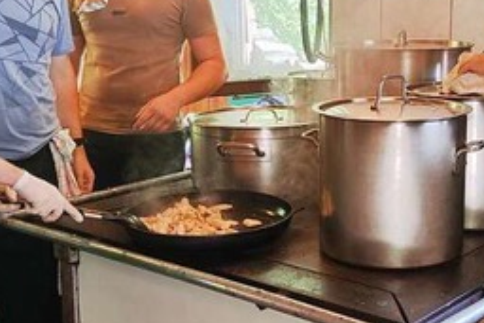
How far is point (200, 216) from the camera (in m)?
2.045
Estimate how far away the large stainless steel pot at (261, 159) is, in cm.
224.4
